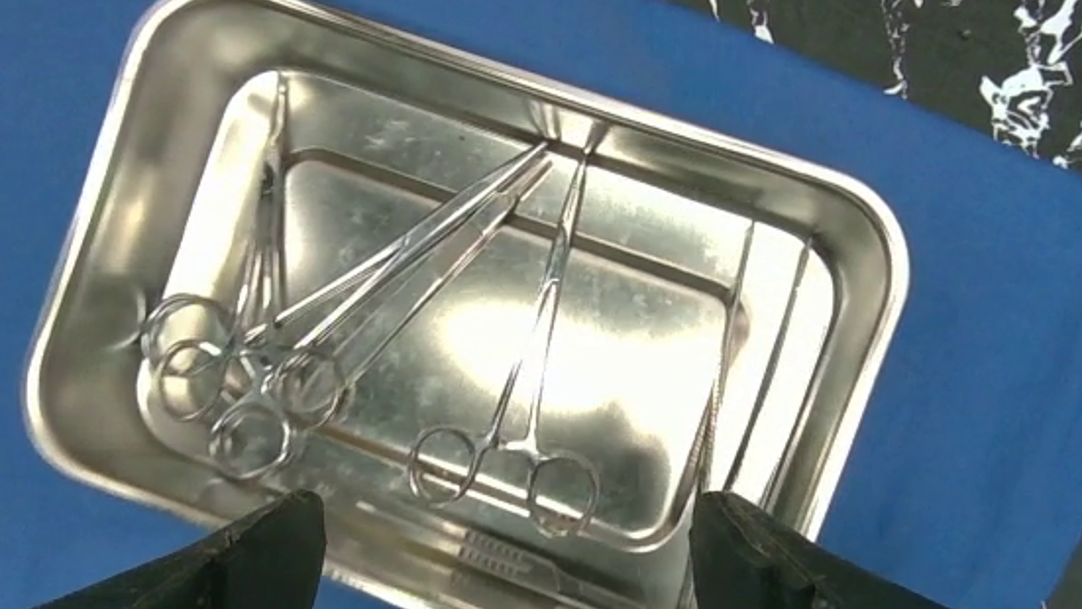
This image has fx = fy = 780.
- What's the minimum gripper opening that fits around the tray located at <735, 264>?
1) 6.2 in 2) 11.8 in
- 1
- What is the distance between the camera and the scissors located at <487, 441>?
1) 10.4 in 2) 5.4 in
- 1
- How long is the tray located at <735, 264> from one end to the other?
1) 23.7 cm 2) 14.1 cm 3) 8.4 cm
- 1
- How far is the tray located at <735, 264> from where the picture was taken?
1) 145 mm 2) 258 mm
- 2
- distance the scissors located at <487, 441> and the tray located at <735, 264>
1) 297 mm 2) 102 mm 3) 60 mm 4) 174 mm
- 2
